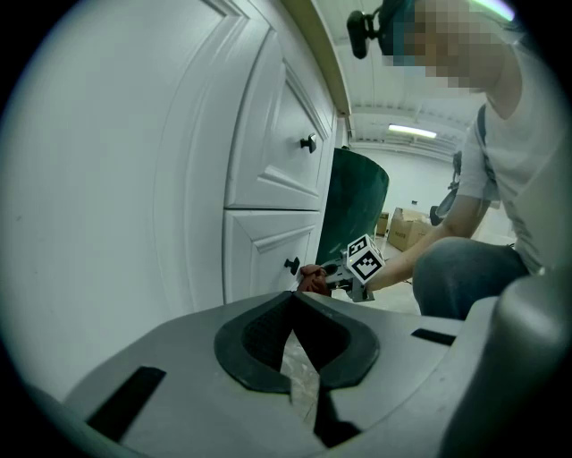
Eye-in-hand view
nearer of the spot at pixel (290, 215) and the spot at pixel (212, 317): the spot at pixel (212, 317)
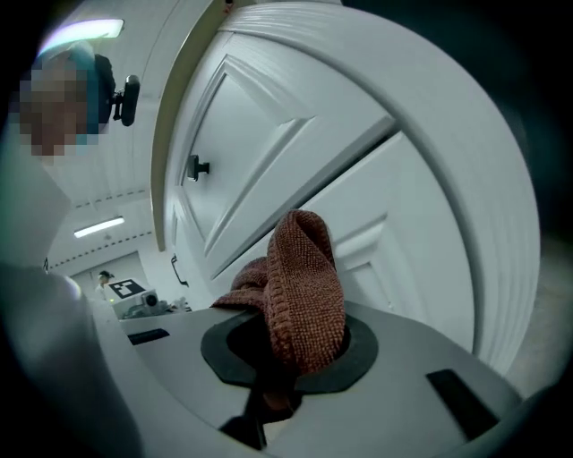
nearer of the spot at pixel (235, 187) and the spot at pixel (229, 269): the spot at pixel (235, 187)
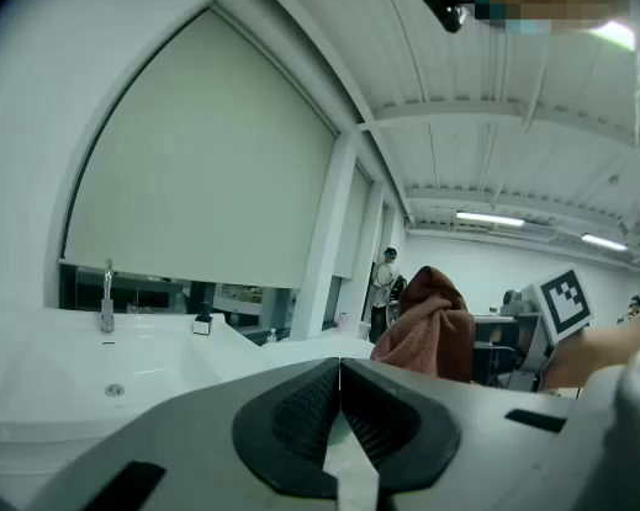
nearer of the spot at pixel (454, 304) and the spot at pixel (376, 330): the spot at pixel (454, 304)
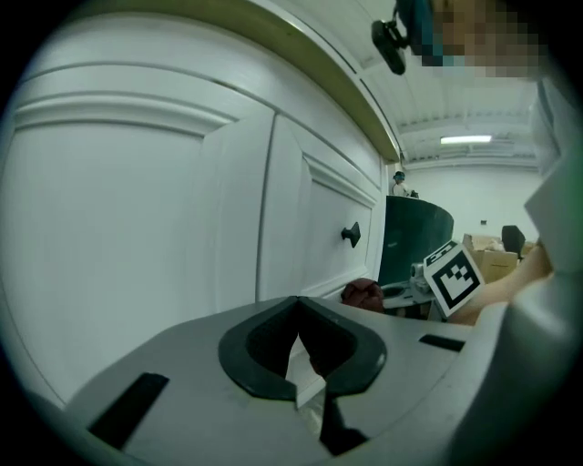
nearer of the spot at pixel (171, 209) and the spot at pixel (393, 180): the spot at pixel (171, 209)
